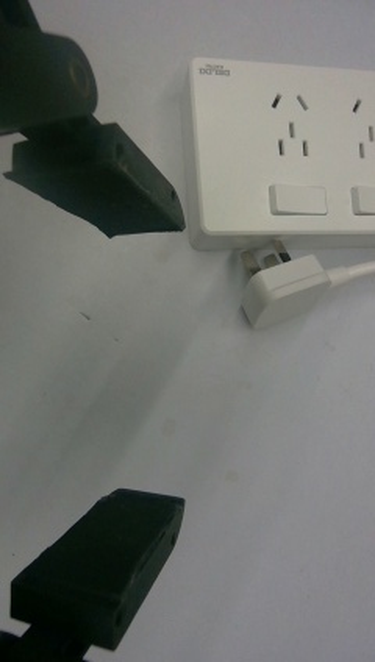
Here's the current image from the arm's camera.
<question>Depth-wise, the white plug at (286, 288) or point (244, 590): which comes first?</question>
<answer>The white plug at (286, 288)</answer>
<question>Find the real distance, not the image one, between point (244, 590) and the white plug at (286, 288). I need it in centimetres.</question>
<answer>Approximately 15.7 cm</answer>
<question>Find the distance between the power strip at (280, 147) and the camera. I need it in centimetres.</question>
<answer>Approximately 16.5 cm</answer>
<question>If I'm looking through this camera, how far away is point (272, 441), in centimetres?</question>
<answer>Approximately 18.2 cm</answer>
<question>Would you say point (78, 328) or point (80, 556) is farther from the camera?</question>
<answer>Point (78, 328)</answer>
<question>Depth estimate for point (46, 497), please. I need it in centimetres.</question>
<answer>Approximately 16.2 cm</answer>
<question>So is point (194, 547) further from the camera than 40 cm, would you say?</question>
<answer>No</answer>
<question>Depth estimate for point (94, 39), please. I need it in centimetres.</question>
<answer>Approximately 17.6 cm</answer>
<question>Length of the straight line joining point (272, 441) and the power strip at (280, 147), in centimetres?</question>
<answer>Approximately 15.0 cm</answer>
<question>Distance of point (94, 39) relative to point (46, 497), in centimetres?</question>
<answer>Approximately 23.4 cm</answer>
